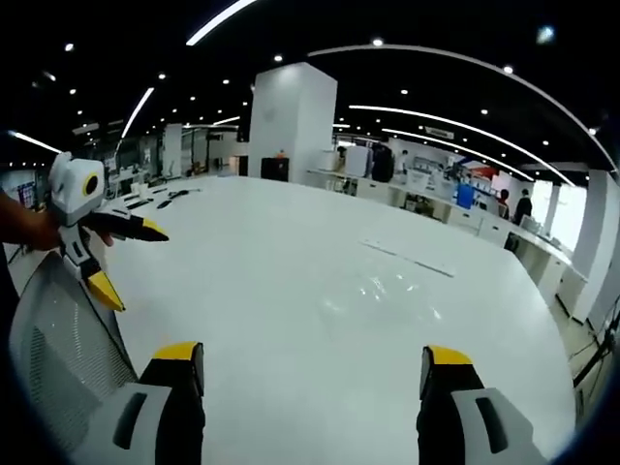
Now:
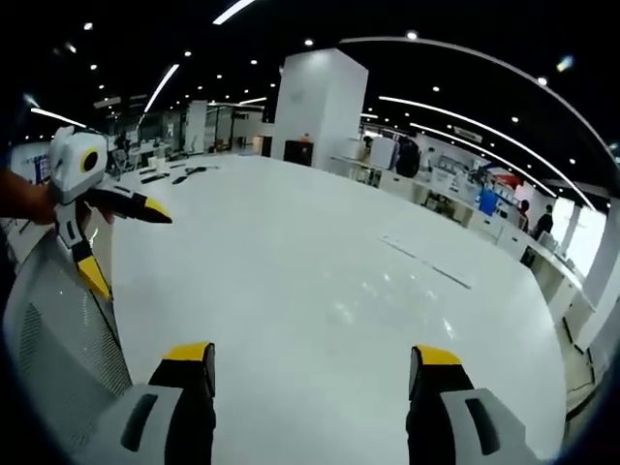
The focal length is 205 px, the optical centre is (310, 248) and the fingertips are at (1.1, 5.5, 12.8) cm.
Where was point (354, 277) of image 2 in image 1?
[341, 281]
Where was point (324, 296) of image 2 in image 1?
[315, 300]
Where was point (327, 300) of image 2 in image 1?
[319, 304]
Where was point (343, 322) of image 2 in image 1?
[336, 322]
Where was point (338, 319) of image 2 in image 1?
[331, 319]
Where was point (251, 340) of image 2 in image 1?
[249, 343]
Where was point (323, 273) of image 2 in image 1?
[311, 280]
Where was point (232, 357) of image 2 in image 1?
[229, 361]
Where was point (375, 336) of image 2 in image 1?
[369, 332]
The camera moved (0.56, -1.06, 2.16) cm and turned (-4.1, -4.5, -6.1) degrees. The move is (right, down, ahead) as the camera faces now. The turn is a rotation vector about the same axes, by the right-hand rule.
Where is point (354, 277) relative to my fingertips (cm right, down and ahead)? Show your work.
In image 1: (341, 281)
Lens distortion: small
Corrected for the turn = (341, 281) rotated by (4.1, 4.5, 6.1) degrees = (354, 270)
Disparity in y = 270 - 277 = -7 px, too small to triangulate
Depth: about 37.4 cm
Right of the camera = (x - centre x) * depth / focal length = (354 - 310) * 37.4 / 205 = 8.0 cm
Down from the camera = (y - centre y) * depth / focal length = (277 - 248) * 37.4 / 205 = 5.3 cm
From the fingertips = (right, down, depth) - fingertips = (8.0, 5.3, 37.4) - (1.1, 5.5, 12.8) = (6.9, -0.2, 24.6) cm
Between the fingers? no
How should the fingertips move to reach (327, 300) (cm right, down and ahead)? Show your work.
In image 1: (319, 304)
Lens distortion: small
Corrected for the turn = (319, 304) rotated by (4.1, 4.5, 6.1) degrees = (330, 290)
Disparity in y = 290 - 300 = -10 px
Pixels from centre = 290 - 248 = 42 px
Depth = (focal length * move down - pixels from centre * move ahead) / disparity = (205 * (-1.06) - 42 * 2.16) / (-10) = (-217.3 - 90.72) / (-10) = -308.02 / (-10) = 30.8 cm
Right of the camera: about 2.6 cm
Down from the camera: about 8.0 cm
From the fingertips = (right, down, depth) - fingertips = (2.6, 8.0, 30.8) - (1.1, 5.5, 12.8) = (1.5, 2.5, 18.0) cm
Between the fingers? no
